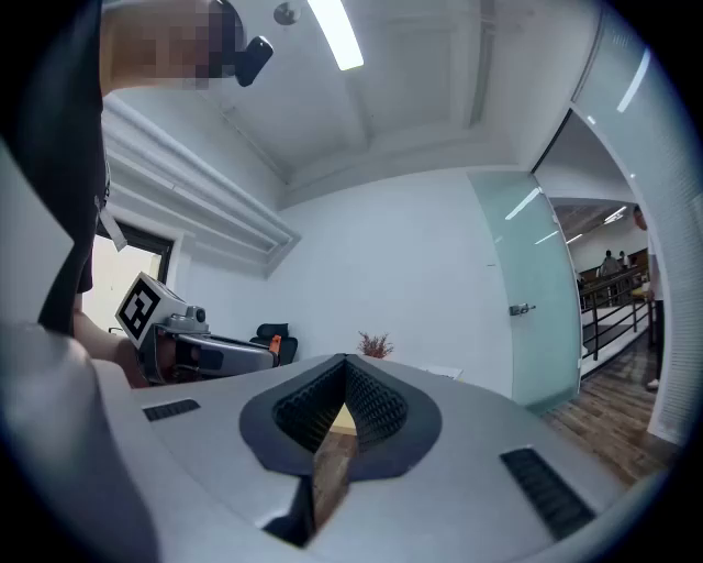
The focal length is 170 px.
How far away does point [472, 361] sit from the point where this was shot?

The depth is 1.10 m.

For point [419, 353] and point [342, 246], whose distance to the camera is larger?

Looks like point [342, 246].

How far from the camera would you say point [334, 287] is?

1.59 m, roughly.

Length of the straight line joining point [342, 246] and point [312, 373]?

1.60 m

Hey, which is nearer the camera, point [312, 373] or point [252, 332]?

Should be point [312, 373].

